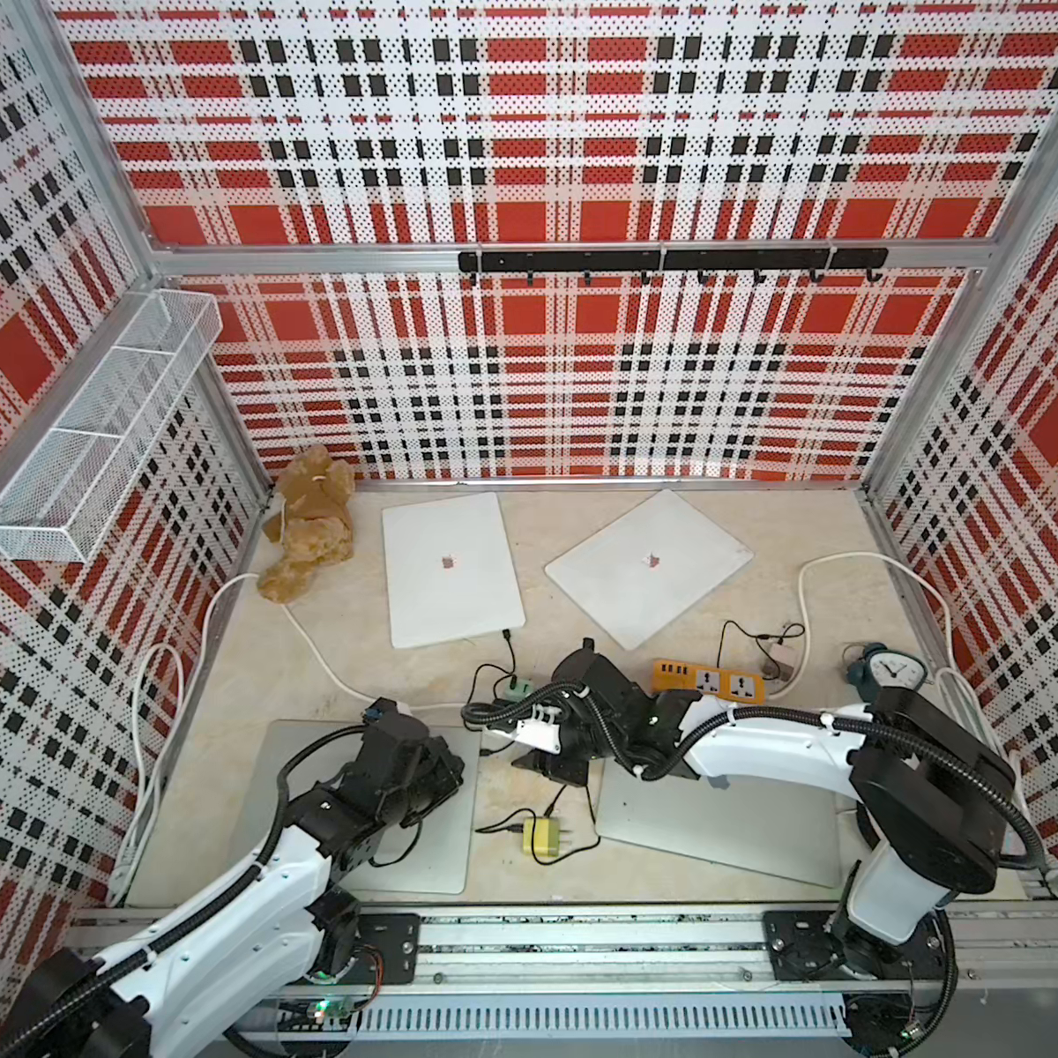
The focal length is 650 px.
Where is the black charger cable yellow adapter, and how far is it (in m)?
(541, 837), 0.809 m
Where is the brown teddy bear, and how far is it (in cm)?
(313, 525), 97.1 cm
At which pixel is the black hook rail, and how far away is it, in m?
(702, 263), 0.906 m
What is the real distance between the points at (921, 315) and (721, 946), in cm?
94.8
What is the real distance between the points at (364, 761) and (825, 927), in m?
0.57
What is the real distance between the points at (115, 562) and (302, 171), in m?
0.57
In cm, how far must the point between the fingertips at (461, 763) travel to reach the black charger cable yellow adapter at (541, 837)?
14.2
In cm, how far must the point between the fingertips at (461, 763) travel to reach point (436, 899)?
16.2
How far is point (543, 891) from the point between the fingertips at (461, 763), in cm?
18.7
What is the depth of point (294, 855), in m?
0.57
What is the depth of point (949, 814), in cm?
45.3
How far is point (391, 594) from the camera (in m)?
1.07
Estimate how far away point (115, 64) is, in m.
0.75
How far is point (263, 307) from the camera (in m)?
0.99
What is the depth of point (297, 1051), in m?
0.69
